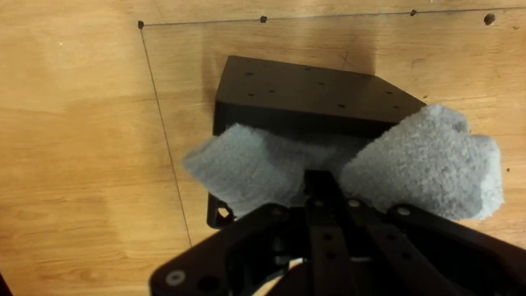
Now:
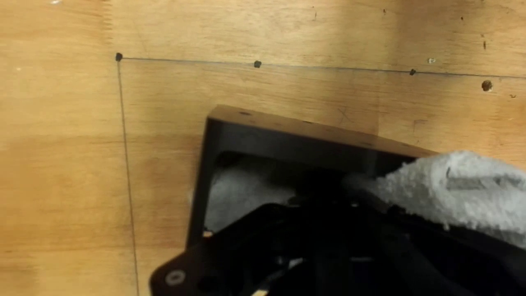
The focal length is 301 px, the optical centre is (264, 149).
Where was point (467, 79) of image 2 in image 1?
[469, 14]
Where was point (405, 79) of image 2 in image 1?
[406, 20]
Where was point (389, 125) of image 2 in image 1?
[388, 66]
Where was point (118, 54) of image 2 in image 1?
[140, 22]
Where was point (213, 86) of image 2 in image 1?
[225, 43]
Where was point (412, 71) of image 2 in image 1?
[413, 12]
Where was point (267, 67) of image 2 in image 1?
[272, 21]
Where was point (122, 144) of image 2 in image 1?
[155, 101]
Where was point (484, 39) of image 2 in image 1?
out of view
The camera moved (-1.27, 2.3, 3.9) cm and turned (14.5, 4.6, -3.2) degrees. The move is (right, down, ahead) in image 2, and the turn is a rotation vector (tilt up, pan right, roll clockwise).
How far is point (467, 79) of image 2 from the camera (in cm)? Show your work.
In image 1: (469, 14)
Lens distortion: small
Without the rotation = (469, 14) rotated by (-14.5, -4.6, 3.2) degrees = (427, 111)
Parallax in x = 427 - 467 = -40 px
Pixels from centre = 427 - 264 = 163 px
Depth = (focal length · move right - pixels from centre · move ahead) / parallax = (301 · (-1.27) - 163 · 3.9) / (-40) = (-382.27 - 635.7) / (-40) = -1017.97 / (-40) = 25.4 cm
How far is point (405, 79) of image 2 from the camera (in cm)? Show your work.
In image 1: (406, 20)
Lens distortion: small
Without the rotation = (406, 20) rotated by (-14.5, -4.6, 3.2) degrees = (373, 112)
Parallax in y = 112 - 79 = 33 px
Pixels from centre = 112 - 149 = -37 px
Depth = (focal length · move down - pixels from centre · move ahead) / parallax = (301 · 2.3 - (-37) · 3.9) / 33 = (692.3 - (-144.3)) / 33 = 836.6 / 33 = 25.4 cm
